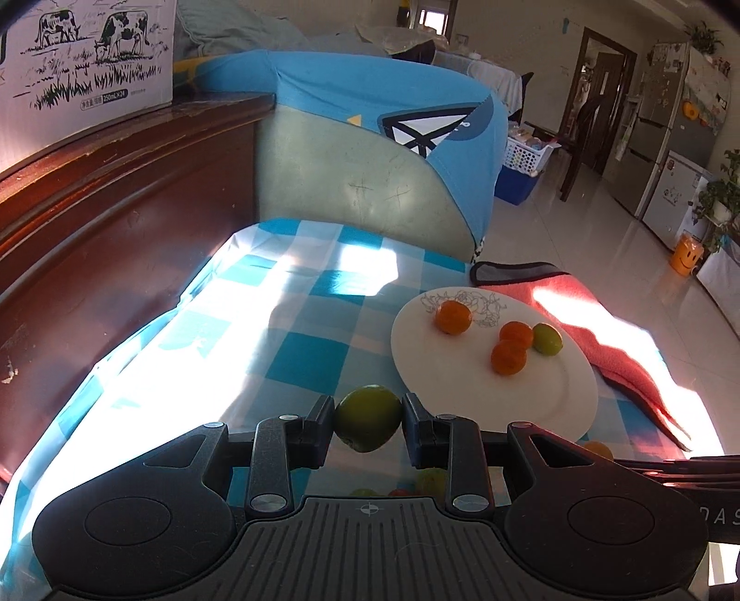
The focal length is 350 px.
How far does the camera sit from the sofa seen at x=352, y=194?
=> 43.0 centimeters
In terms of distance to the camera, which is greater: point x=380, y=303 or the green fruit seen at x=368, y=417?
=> point x=380, y=303
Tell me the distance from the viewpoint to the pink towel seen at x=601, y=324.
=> 34.4 centimeters
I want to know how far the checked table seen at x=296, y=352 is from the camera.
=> 28.4 centimeters
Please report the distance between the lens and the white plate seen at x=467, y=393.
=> 26.9 centimeters
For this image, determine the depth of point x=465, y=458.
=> 7.8 centimeters
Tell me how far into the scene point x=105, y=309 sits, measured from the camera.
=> 21.6 centimeters
